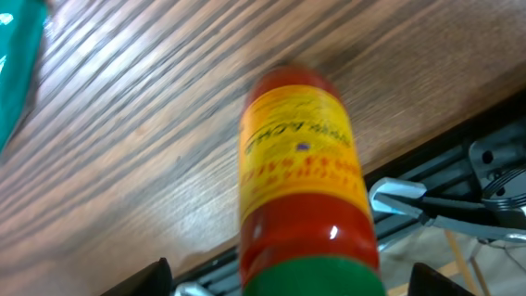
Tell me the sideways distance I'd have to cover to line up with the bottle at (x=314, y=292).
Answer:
right by 6 mm
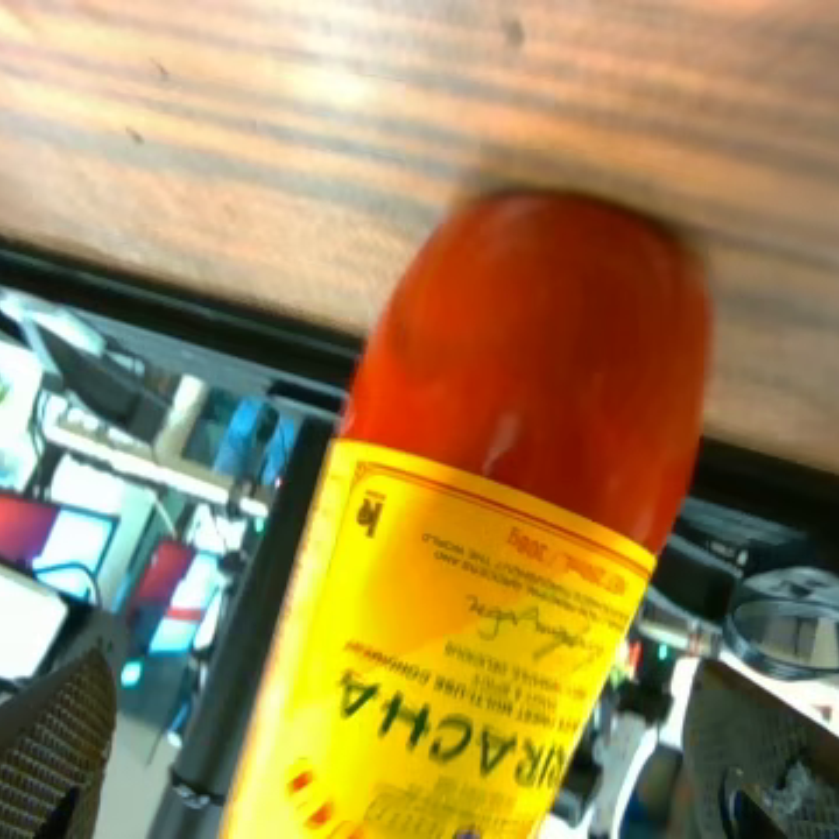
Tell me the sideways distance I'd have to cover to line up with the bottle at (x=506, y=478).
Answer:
right by 16 mm
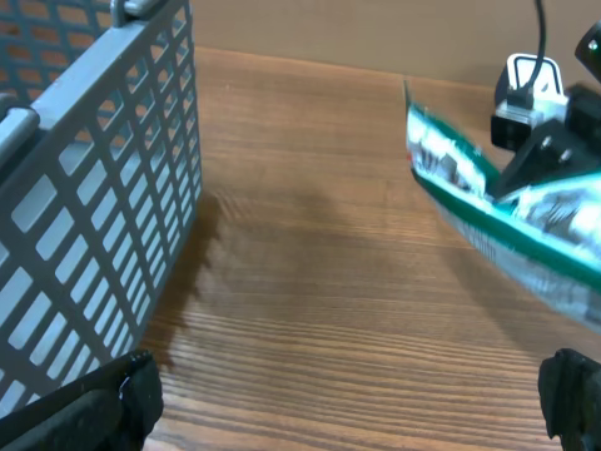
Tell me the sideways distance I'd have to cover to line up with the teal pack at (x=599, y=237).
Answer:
right by 147 mm
